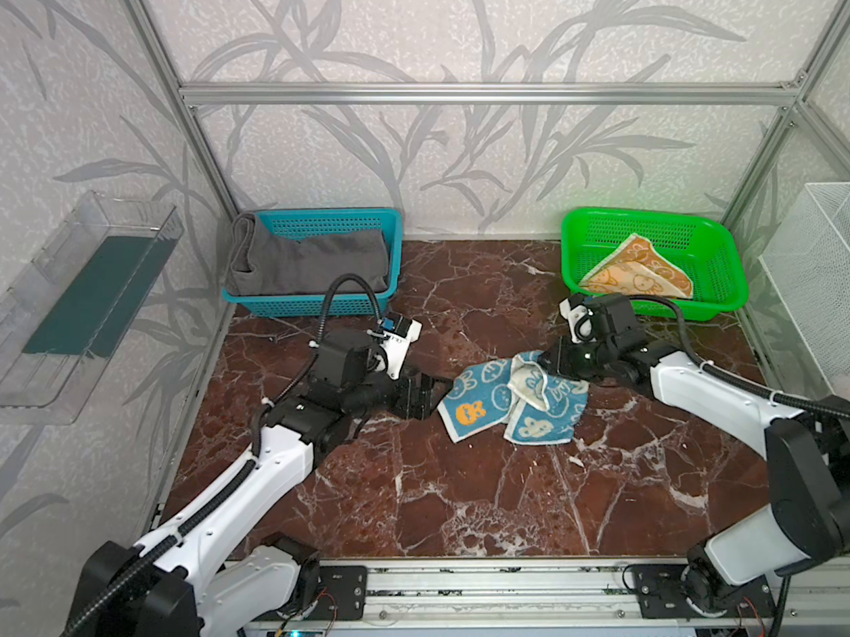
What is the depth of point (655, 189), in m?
1.187
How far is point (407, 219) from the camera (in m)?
1.242
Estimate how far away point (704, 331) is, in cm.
107.2
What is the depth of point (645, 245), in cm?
119.5
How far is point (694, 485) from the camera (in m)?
0.865
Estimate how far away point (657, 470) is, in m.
0.877
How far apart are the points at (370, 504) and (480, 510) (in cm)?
18.6
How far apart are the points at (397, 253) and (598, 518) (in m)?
0.629
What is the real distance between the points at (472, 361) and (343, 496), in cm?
34.6
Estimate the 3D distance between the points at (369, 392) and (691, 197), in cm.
92.4
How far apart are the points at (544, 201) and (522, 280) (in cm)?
20.6
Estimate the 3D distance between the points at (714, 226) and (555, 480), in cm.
69.5
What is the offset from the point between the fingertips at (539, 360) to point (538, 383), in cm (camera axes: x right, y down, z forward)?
-0.8, 3.6, -3.6
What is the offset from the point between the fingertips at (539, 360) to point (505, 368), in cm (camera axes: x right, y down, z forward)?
-5.8, 2.4, 5.5
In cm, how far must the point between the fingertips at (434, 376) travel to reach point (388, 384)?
11.4
